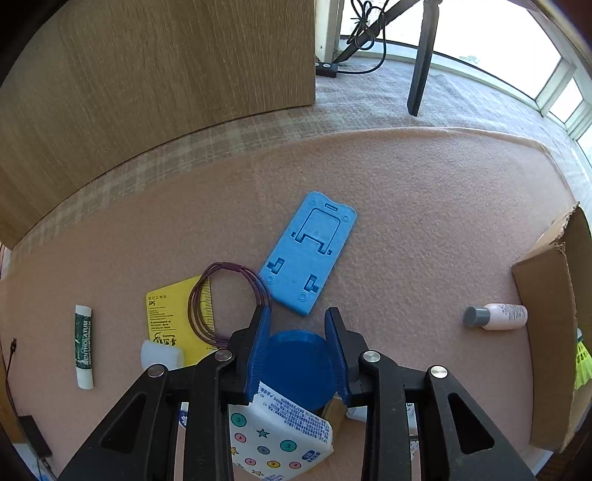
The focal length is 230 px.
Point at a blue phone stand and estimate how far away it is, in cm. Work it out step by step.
Position in the image: (309, 252)
Edges: (281, 236), (333, 265)
Span in the image = sqrt((333 - 281)**2 + (265 - 236)**2) = 60 px
Real span ~ 3.7 cm
Distance = focal length * real span / span in the image = 230 * 3.7 / 60 = 14.2 cm
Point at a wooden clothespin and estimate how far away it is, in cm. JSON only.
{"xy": [335, 411], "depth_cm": 10.8}
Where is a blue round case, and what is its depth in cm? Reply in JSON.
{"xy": [298, 365], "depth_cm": 11.1}
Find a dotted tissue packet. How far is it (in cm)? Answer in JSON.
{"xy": [275, 435], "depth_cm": 7.6}
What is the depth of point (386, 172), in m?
0.17
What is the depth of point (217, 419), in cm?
4.9
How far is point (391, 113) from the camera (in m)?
0.20
